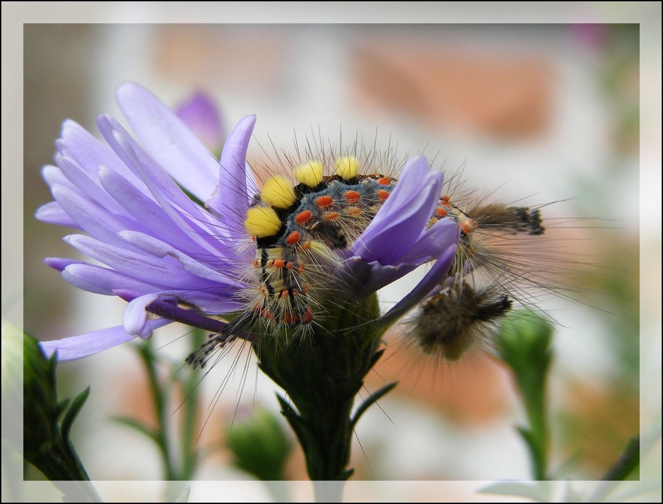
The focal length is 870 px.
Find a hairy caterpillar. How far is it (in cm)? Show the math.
Pixel: (338, 221)
Opposite edges: (253, 245), (531, 269)
Size in the image = √((531 − 253)² + (269 − 245)²) = 279 px
Physical size ≈ 2.0 cm
Distance from the camera = focal length × physical size ÷ size in the image = 870 × 2.0 ÷ 279 = 6.2 cm
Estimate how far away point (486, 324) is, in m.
0.067
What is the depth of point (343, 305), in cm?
5.9
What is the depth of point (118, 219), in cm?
6.0
